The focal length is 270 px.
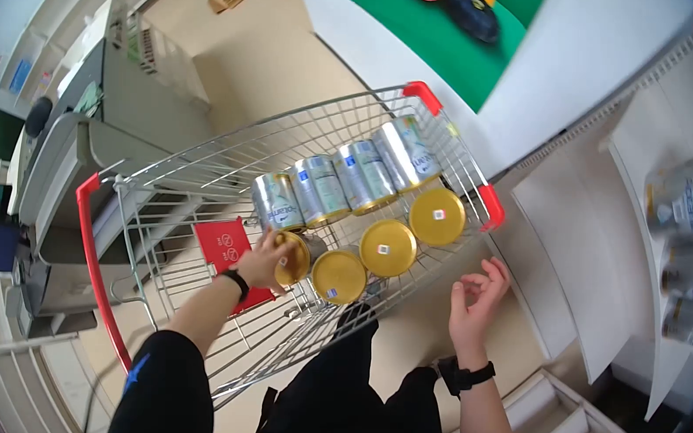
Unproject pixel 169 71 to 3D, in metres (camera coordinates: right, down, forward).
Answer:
(-0.928, -0.751, 1.031)

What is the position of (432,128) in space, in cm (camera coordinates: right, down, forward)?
(20.9, -20.9, 59.8)

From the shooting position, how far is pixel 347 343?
662 millimetres

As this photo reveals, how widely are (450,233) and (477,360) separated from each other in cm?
30.2

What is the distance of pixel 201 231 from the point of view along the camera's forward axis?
0.54m

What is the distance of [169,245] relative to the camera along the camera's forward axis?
1.10 metres

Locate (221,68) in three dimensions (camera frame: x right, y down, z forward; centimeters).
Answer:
(-83.6, -99.1, 146.5)

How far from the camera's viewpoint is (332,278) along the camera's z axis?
59.7 cm

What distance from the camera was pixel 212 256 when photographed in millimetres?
543

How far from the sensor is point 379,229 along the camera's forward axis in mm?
575

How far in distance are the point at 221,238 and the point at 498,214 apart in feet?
2.02

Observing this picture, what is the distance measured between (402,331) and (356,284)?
599 millimetres

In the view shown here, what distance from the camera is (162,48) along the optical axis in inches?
40.71

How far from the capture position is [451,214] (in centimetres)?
55.6

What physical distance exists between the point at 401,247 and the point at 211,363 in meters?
0.47

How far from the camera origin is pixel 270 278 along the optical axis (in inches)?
20.82
